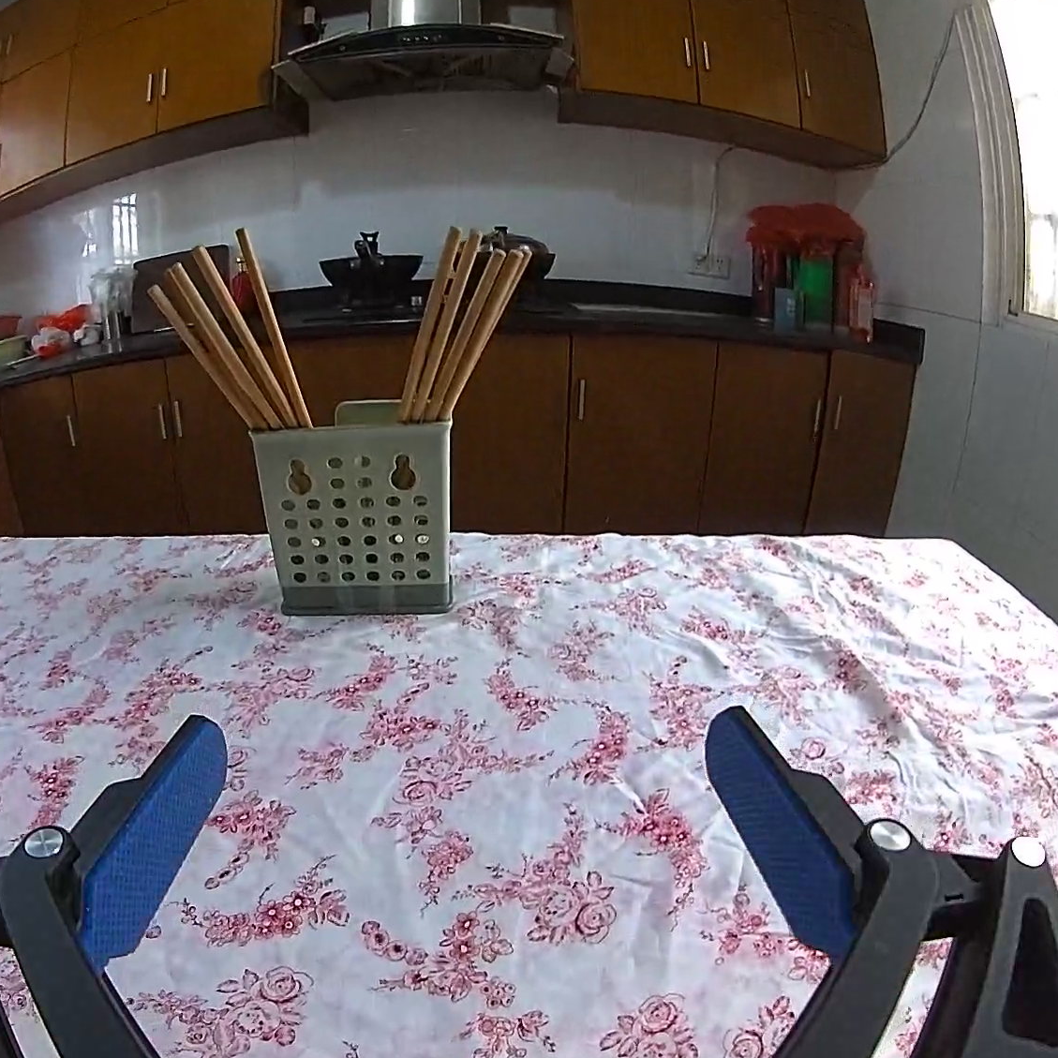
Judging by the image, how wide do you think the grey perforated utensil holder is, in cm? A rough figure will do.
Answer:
Looks like 13 cm.
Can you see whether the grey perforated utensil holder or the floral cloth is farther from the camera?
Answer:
It would be the grey perforated utensil holder.
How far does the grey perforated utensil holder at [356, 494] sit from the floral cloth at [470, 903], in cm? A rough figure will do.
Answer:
Just about 26 cm.
